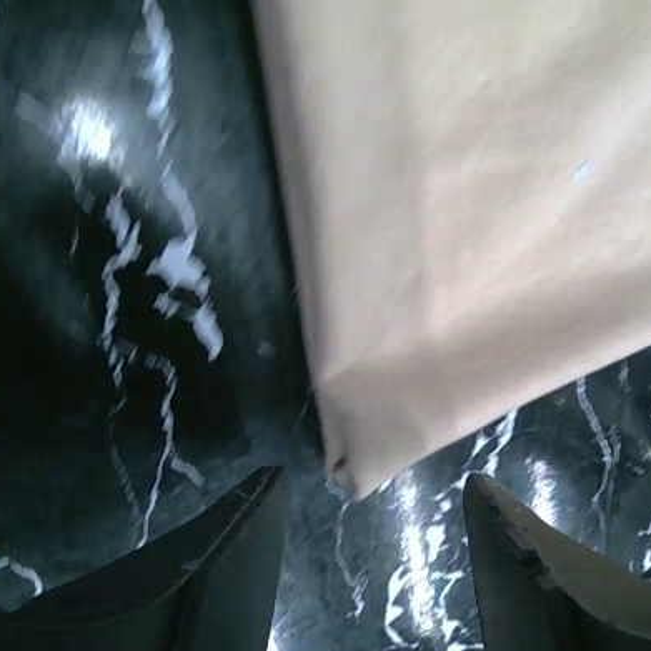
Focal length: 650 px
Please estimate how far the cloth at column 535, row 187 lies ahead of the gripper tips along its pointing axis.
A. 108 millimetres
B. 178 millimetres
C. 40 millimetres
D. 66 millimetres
D
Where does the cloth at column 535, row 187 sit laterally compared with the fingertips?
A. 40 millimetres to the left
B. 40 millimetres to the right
B
